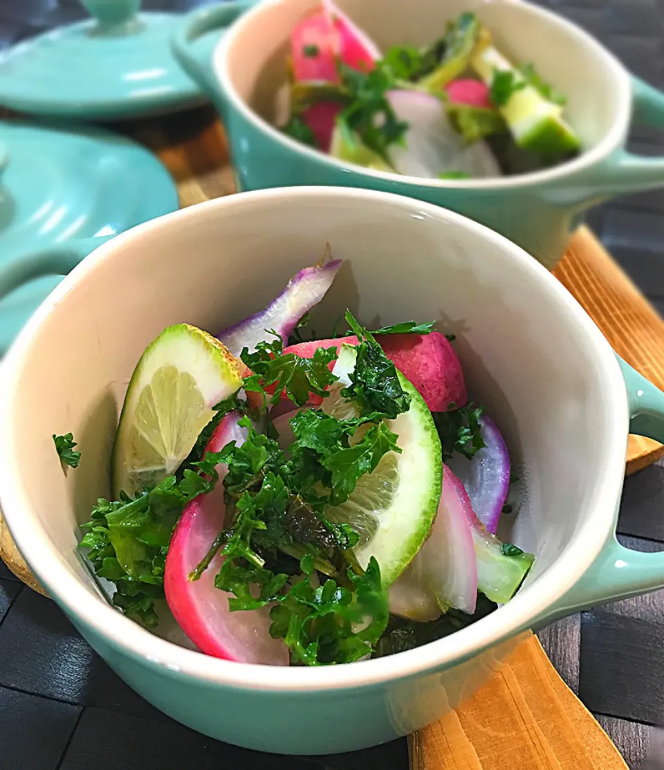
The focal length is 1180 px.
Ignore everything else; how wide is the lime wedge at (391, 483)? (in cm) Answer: Approximately 1.9 centimeters.
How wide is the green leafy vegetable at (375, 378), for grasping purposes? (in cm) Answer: 1.0 centimeters, roughly.
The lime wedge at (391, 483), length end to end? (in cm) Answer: Maybe 3.8 centimeters.
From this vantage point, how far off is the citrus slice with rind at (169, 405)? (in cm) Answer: 20.4 centimeters from the camera.
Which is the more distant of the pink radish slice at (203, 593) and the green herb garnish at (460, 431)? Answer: The green herb garnish, by depth.
